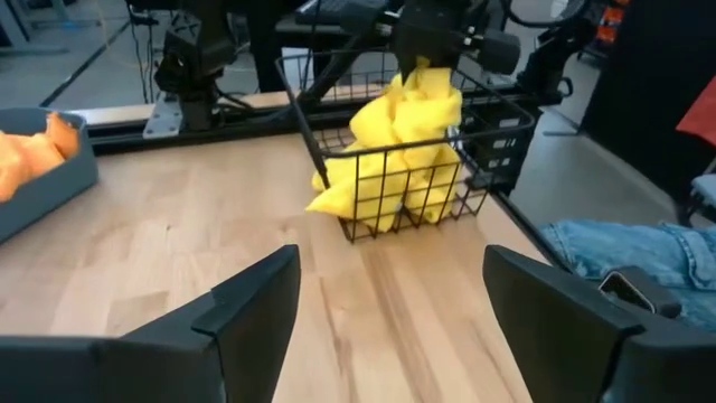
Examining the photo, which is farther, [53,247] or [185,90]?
[185,90]

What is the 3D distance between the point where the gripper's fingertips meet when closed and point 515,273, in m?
0.035

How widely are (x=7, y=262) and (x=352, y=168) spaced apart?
1.212 feet

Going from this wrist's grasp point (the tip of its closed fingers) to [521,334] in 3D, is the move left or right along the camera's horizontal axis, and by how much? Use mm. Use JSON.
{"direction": "right", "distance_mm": 28}

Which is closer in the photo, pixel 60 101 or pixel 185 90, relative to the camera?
pixel 185 90

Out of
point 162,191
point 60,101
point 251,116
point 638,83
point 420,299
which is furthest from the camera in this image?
point 60,101

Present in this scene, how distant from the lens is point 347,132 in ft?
1.946

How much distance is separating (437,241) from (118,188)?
0.413 m

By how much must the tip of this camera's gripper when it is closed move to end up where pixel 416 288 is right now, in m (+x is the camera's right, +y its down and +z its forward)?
(0.043, 0.061, 0.238)

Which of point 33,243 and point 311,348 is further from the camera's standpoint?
point 33,243

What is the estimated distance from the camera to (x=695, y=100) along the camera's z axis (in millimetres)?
1662

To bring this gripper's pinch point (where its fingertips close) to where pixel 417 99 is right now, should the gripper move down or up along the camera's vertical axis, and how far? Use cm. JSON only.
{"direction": "up", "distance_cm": 12.9}

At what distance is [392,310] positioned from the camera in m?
0.327

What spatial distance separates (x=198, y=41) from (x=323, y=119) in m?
0.210

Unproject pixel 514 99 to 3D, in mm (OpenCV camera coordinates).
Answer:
(278, -193, 656)

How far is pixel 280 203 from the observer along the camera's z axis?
17.66 inches

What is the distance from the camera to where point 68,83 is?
299.1cm

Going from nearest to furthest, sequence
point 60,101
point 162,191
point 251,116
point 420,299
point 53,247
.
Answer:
point 420,299 → point 53,247 → point 162,191 → point 251,116 → point 60,101

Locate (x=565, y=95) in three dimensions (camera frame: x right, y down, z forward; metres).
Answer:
(0.398, -0.212, 0.699)

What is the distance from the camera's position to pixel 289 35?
2.950 ft

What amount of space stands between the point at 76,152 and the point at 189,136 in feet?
0.481

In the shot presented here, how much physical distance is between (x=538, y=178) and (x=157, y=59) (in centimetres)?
191.3

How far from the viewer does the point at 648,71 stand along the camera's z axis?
1.863 metres

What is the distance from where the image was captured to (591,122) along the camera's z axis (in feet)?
7.468

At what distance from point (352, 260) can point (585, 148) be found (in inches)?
91.59

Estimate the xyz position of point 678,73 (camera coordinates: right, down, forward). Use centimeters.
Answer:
(152.3, -63.1, 172.1)

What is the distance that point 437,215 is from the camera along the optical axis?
410 millimetres
